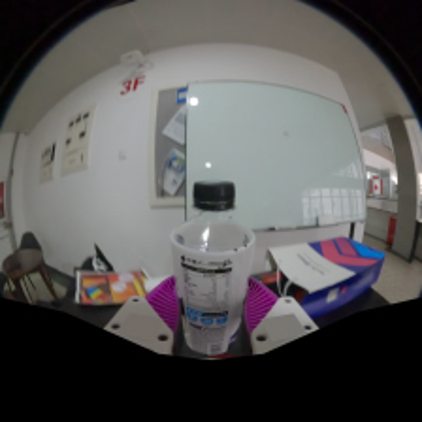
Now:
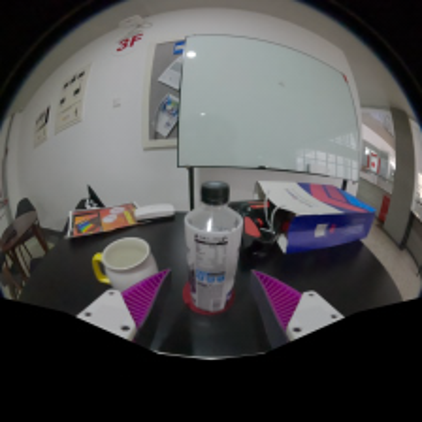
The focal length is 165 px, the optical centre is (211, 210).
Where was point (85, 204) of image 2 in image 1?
[93, 262]
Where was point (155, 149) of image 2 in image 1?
[162, 207]
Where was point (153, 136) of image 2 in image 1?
[160, 194]
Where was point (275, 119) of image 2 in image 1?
[283, 175]
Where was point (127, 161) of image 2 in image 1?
[134, 217]
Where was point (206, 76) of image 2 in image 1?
[210, 132]
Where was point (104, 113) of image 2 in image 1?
[110, 165]
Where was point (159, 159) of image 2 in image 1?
[166, 217]
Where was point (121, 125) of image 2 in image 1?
[127, 179]
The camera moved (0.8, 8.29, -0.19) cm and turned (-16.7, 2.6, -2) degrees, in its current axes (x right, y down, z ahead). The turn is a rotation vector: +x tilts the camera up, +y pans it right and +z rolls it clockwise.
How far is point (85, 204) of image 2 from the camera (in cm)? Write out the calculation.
Match in image 1: (93, 262)
Lens distortion: too large to triangulate
Depth ~ 63.8 cm
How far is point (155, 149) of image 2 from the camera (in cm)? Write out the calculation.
Match in image 1: (162, 207)
Lens distortion: too large to triangulate
Depth ~ 116.0 cm
